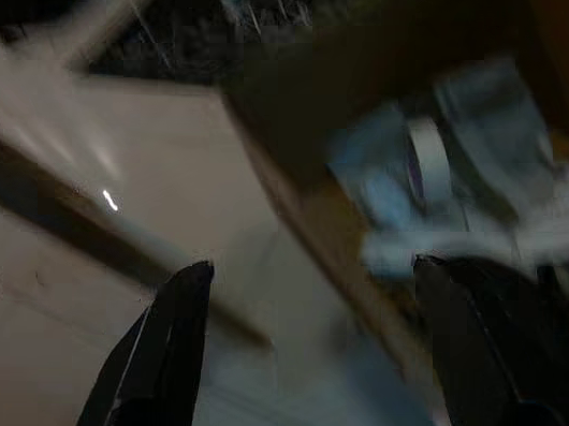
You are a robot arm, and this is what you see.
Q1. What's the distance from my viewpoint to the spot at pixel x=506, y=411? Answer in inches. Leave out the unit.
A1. 2.7

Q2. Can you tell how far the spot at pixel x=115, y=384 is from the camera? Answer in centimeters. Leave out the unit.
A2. 6.9

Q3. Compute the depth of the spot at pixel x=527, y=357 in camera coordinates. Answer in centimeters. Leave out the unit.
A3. 7.0

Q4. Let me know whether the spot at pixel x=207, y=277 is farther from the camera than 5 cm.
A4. yes

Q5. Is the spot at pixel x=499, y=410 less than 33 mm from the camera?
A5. no

